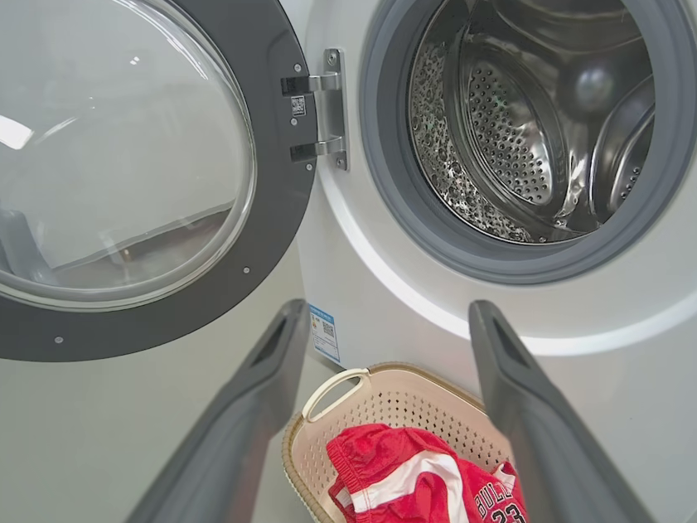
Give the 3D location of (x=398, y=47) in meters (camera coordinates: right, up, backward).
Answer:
(0.053, 0.222, -0.444)

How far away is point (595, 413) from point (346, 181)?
0.400 metres

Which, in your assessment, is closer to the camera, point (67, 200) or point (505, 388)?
point (505, 388)

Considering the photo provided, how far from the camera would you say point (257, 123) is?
1.483ft

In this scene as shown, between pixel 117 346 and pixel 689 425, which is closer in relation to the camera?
pixel 689 425

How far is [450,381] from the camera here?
523mm

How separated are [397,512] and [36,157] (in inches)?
18.09

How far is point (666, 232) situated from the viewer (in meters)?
0.314

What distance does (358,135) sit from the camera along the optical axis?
50.4 centimetres

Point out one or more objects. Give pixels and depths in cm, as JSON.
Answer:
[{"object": "basket", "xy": [375, 390], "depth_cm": 55.4}, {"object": "clothes", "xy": [423, 498], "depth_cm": 39.3}]

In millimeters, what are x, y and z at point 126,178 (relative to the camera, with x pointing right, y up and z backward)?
(-193, 71, -372)

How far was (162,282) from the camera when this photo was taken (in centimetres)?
38.0

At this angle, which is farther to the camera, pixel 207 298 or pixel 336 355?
pixel 336 355

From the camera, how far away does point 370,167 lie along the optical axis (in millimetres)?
507

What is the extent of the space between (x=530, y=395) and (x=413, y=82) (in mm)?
490

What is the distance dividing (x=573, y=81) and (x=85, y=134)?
0.657m

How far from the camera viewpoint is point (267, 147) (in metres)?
0.466

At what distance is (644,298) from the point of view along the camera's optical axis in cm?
34.0
